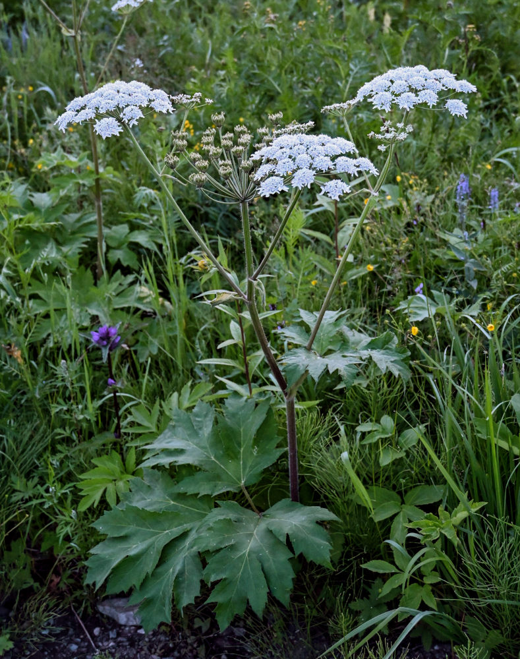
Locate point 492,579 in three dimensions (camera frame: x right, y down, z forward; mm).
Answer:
(654, 703, 1771)

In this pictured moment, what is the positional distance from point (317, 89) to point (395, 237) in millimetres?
1282

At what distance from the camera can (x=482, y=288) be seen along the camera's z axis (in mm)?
2703

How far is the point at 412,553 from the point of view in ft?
6.82

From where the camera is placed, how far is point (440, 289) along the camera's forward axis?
281 centimetres

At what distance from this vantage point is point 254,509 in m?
2.06

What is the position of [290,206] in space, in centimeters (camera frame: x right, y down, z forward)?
(8, -33, 171)

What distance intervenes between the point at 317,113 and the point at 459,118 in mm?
861

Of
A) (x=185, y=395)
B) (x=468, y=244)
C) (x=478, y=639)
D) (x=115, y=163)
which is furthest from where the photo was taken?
(x=115, y=163)

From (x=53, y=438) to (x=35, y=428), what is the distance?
0.09 m

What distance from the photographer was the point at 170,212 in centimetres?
312

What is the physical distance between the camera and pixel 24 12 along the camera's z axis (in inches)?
234

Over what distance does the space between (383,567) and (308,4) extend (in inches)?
177

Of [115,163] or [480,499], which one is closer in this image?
[480,499]

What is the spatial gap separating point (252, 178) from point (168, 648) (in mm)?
1534

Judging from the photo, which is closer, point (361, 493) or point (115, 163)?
point (361, 493)

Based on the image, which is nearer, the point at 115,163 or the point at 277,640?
the point at 277,640

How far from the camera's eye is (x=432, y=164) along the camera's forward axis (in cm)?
347

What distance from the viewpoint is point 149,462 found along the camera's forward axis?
2.07 m

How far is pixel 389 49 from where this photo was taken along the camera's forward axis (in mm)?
4000

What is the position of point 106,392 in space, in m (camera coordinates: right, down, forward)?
(-0.63, 0.26, 2.60)

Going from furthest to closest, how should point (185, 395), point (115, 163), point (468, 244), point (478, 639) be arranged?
point (115, 163)
point (468, 244)
point (185, 395)
point (478, 639)

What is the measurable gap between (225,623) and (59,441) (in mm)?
1148
